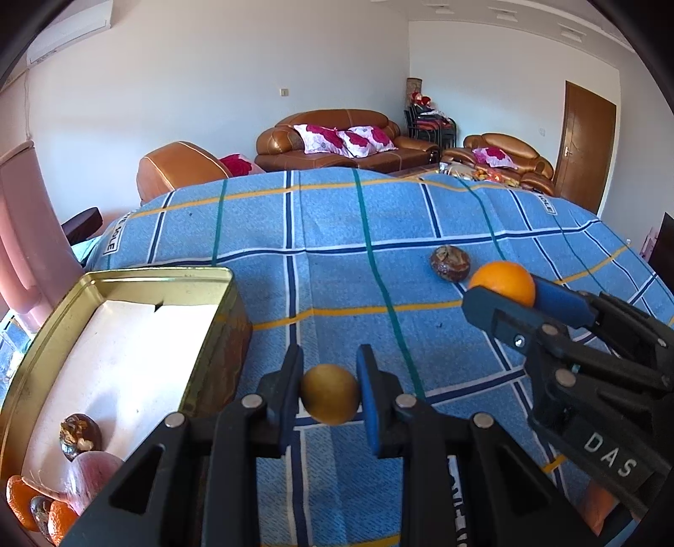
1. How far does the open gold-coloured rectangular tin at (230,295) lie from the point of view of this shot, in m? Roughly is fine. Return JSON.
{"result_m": 0.15}
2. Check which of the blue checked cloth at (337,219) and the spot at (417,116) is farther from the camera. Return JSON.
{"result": "spot at (417,116)"}
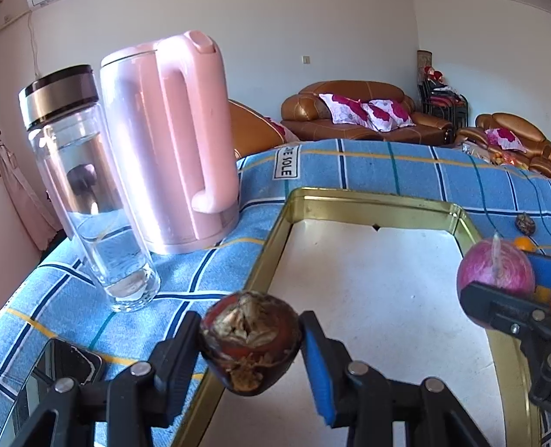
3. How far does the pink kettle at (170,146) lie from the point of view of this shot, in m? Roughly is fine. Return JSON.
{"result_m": 0.22}
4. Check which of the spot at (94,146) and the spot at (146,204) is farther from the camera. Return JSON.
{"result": "spot at (146,204)"}
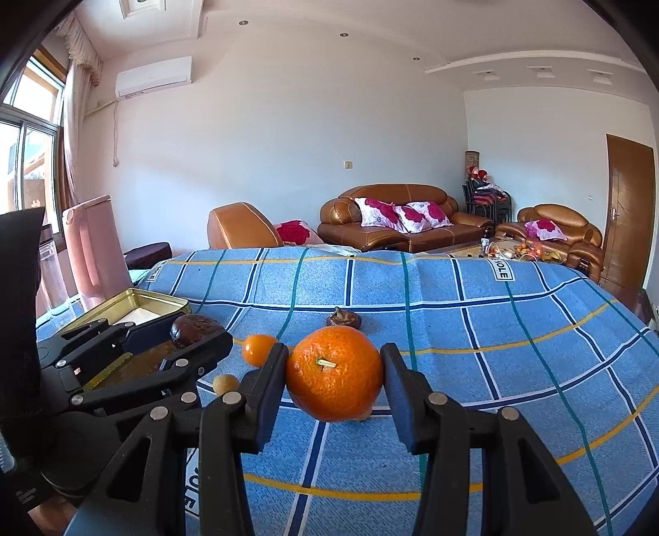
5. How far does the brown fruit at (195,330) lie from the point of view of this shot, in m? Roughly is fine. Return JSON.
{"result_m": 0.14}
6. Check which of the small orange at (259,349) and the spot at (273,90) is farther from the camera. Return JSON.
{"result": "spot at (273,90)"}
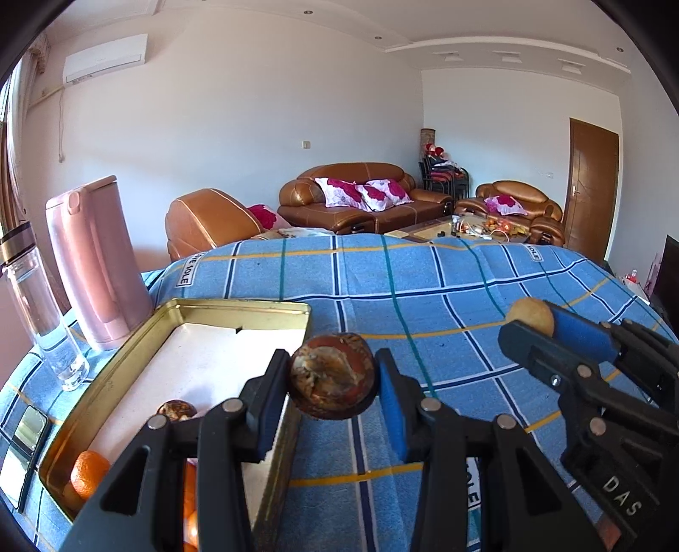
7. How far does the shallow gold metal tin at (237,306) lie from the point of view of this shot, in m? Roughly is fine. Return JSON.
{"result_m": 0.29}
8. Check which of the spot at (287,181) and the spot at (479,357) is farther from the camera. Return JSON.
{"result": "spot at (287,181)"}
